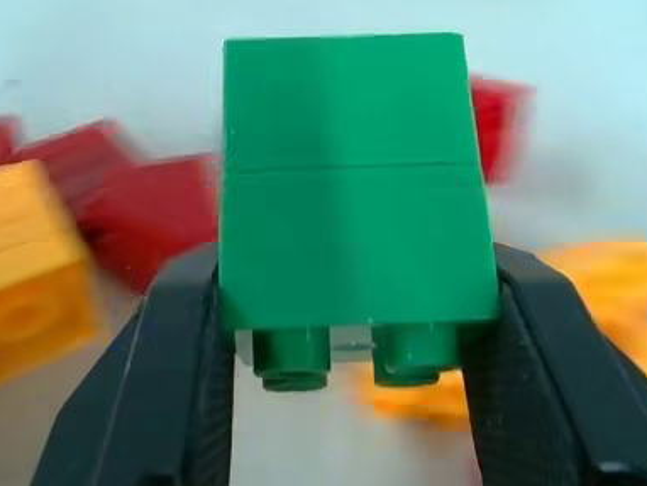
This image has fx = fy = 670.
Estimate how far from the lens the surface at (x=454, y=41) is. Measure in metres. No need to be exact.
0.09 m
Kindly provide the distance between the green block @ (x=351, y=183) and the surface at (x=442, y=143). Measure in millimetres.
14 mm
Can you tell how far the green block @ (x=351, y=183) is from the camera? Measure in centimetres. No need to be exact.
8 cm
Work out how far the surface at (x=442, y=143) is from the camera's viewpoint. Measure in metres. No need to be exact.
0.09 m
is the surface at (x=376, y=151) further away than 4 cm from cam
Yes
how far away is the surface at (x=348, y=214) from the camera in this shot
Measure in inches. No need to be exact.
3 in
